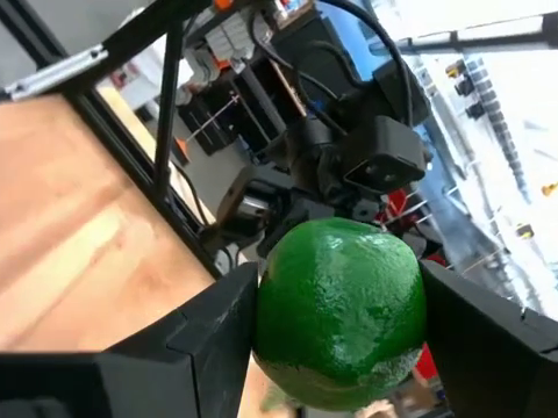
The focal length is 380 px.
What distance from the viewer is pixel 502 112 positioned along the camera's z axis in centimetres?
372.0

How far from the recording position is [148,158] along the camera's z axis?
70.0cm

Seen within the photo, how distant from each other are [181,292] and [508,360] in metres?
0.607

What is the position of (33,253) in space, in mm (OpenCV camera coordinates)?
(-268, 49, 420)

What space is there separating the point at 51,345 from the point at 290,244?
0.390 m

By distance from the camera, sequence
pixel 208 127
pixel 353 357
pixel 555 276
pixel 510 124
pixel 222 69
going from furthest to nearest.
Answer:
pixel 555 276
pixel 510 124
pixel 208 127
pixel 222 69
pixel 353 357

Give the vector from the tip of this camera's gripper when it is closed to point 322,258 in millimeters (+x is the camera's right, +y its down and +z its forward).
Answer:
(-6, -7, -20)

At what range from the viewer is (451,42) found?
2.904 metres

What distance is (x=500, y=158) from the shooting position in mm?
4167

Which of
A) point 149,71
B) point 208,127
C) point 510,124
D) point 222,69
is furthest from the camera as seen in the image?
point 510,124

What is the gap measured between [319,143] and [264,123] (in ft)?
11.363

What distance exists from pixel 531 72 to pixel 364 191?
12.682 ft

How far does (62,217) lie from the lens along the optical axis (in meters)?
0.484

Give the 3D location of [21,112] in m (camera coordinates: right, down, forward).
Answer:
(-0.344, -0.130, 0.517)

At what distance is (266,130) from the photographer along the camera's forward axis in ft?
12.140

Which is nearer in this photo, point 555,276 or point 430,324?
point 430,324

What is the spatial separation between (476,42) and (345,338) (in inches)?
122.18

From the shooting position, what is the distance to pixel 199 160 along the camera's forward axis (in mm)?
3179

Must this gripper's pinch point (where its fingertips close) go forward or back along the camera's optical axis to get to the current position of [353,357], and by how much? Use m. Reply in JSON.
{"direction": "back", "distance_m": 0.030}

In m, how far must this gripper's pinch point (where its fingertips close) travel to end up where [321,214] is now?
0.132

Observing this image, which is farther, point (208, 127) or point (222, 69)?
point (208, 127)

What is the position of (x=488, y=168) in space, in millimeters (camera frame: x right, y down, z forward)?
(2469, -472, 4276)

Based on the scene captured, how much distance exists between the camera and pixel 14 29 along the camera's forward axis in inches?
23.05

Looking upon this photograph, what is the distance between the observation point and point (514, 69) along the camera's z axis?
134.29 inches

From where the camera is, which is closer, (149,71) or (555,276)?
(149,71)

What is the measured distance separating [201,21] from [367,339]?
8.111ft

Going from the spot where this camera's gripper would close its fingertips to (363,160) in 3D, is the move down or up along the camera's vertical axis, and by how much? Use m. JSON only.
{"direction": "up", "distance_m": 0.052}
